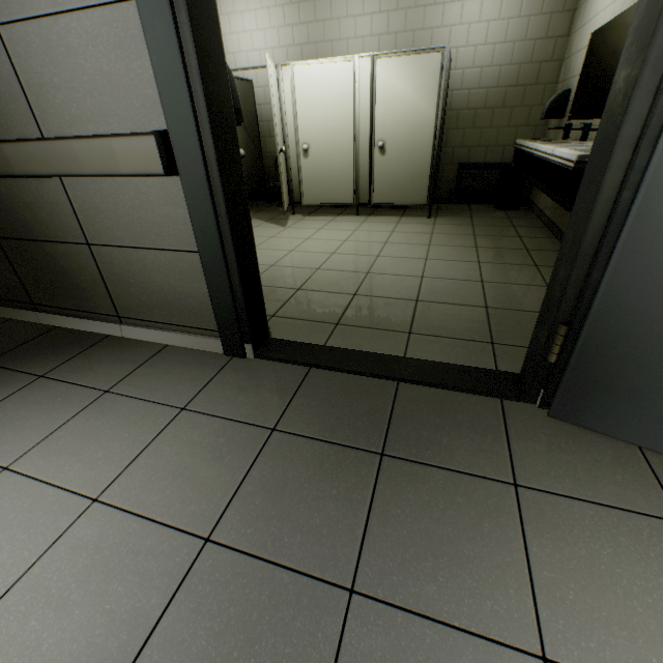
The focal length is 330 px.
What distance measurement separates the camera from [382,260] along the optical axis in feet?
11.2

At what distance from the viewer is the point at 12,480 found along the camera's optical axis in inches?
52.9

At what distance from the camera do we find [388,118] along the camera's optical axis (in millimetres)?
4418

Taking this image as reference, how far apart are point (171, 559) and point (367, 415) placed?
2.99ft

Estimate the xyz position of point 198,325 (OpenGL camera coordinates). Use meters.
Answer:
(-0.82, 0.04, -2.04)

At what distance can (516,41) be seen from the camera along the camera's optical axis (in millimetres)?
4535

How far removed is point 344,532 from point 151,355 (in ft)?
5.26

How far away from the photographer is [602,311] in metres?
1.19

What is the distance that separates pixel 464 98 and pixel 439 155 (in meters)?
0.81

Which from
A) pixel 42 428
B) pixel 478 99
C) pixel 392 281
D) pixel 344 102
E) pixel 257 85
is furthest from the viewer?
pixel 257 85

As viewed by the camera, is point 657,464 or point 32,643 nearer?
point 32,643

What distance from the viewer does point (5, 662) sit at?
87 cm

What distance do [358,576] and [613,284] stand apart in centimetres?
127

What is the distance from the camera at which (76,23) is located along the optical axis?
1.36m

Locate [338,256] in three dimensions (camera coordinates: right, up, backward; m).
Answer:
(0.07, 0.81, -3.59)

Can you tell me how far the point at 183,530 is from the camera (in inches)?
45.0

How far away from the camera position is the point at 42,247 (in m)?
2.11

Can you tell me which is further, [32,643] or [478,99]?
[478,99]

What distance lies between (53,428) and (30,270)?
134 cm

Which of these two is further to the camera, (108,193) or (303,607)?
(108,193)

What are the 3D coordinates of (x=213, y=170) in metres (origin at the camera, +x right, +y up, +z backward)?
(-0.53, 0.72, -1.49)

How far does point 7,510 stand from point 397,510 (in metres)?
1.44

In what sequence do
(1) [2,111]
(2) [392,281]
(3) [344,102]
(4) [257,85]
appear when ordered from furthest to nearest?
(4) [257,85]
(3) [344,102]
(2) [392,281]
(1) [2,111]
